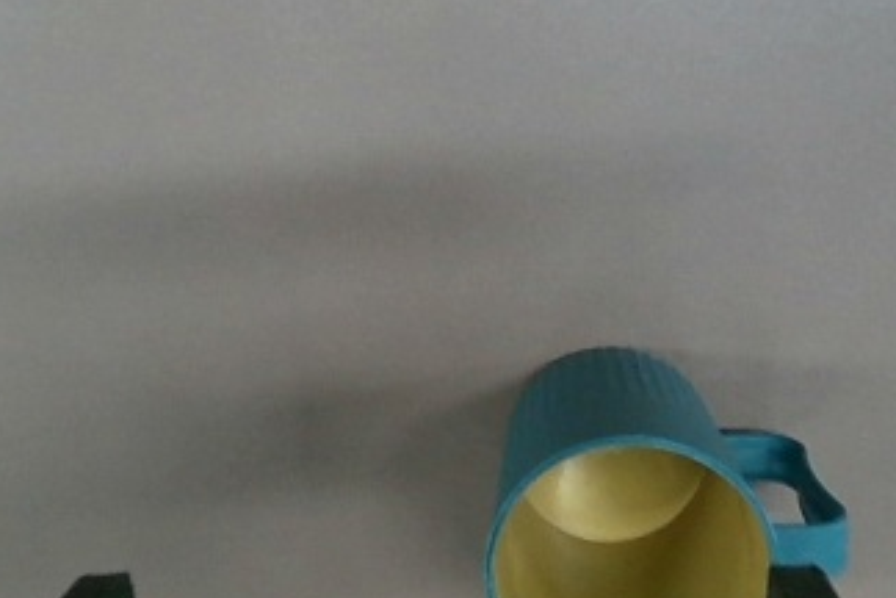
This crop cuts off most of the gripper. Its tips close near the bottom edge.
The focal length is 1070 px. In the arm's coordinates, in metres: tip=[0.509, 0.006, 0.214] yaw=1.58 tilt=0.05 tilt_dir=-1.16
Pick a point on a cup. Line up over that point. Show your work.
Cup: at (629, 557)
Going straight down, the gripper lands at: (514, 285)
Gap right in the picture ≈ 0.039 m
Gap up in the picture ≈ -0.092 m
Picture right, in the arm's axes = (cos(yaw), sin(yaw)) = (cos(1.58), sin(1.58)) = (-0.009, 1.000)
Picture up, in the arm's axes = (-sin(yaw), cos(yaw)) = (-1.000, -0.009)
Move = gap right × picture right + gap up × picture up = 0.039 × (-0.009, 1.000) + (-0.092) × (-1.000, -0.009) = (0.092, 0.040) m
Goal = tip + move = (0.509, 0.006) + (0.092, 0.040) = (0.601, 0.046) m
Distance to move = √(0.092² + 0.040²) = 0.100 m
Already lined up (within 0.02 m)? 0.100 ≥ 0.02, so no
